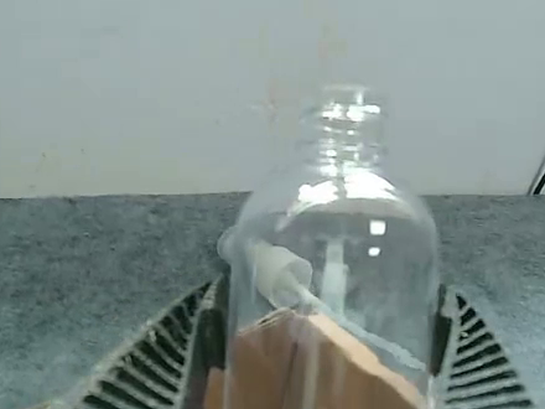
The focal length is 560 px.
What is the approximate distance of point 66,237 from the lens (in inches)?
9.87

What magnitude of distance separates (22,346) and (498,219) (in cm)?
25.9

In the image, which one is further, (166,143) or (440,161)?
(440,161)

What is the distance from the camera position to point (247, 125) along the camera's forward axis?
11.70 inches

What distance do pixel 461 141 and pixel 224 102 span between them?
154mm

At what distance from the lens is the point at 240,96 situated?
0.29 metres

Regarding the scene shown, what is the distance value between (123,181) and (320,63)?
120 mm

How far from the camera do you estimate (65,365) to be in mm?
186

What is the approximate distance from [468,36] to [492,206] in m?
0.10

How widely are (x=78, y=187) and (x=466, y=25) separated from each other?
22.6 cm

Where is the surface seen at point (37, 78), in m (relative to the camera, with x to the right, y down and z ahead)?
(-0.106, -0.057, 0.256)

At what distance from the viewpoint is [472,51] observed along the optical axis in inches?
12.44

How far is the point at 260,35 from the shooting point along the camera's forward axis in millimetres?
276

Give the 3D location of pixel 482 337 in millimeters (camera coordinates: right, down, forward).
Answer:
(40, 25, 106)

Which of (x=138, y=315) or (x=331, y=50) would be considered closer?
(x=138, y=315)

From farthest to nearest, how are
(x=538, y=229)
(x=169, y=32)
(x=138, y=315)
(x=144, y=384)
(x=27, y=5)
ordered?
1. (x=538, y=229)
2. (x=169, y=32)
3. (x=27, y=5)
4. (x=138, y=315)
5. (x=144, y=384)

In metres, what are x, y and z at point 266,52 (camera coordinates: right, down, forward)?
(-0.003, -0.077, 0.281)

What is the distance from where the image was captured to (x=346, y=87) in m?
0.30

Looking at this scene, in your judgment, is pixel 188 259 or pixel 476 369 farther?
pixel 188 259

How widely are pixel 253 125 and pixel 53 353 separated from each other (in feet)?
0.51

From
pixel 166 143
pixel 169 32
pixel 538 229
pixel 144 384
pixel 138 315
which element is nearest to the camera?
pixel 144 384

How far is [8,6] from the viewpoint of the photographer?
23.9 cm

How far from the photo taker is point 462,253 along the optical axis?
28.6 cm
